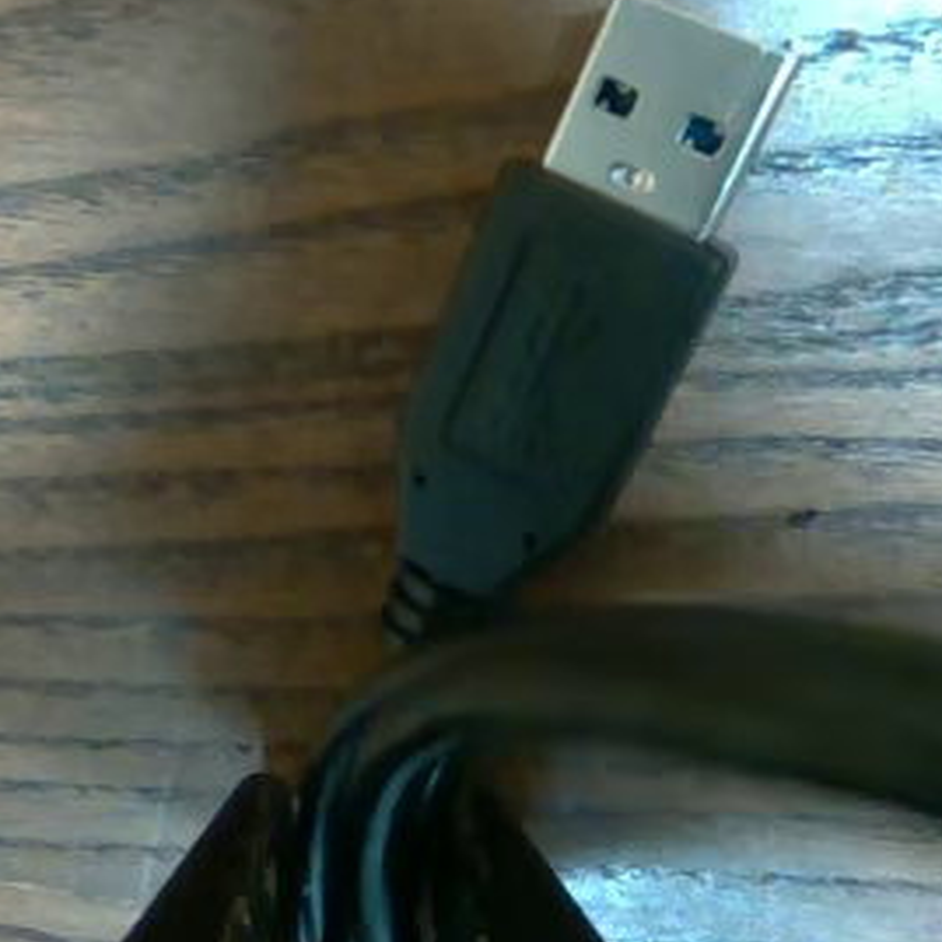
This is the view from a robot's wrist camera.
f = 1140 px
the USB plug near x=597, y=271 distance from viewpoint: 3.1in
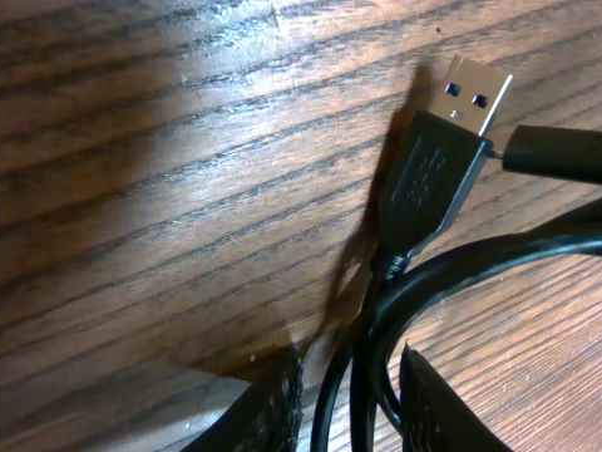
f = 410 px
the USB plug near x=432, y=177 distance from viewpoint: 3.3in
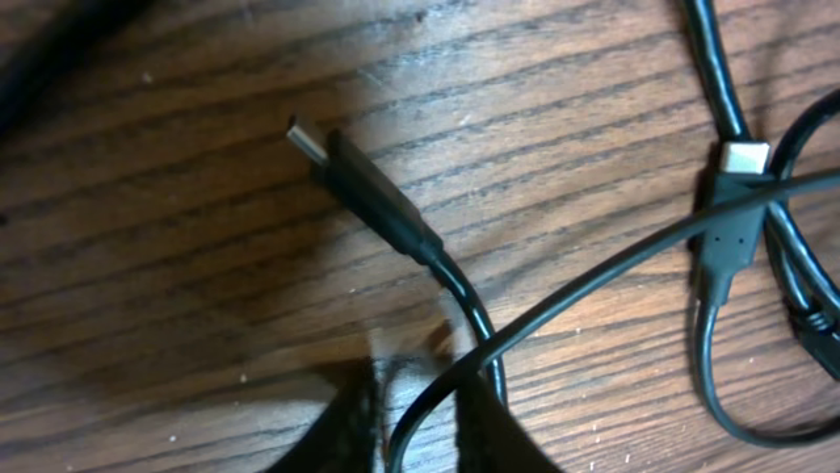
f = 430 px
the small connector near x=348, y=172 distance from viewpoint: 2.8in
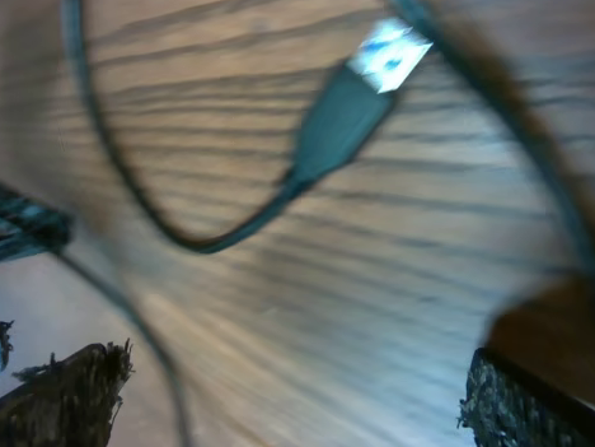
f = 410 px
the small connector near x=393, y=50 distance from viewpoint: 3.7in
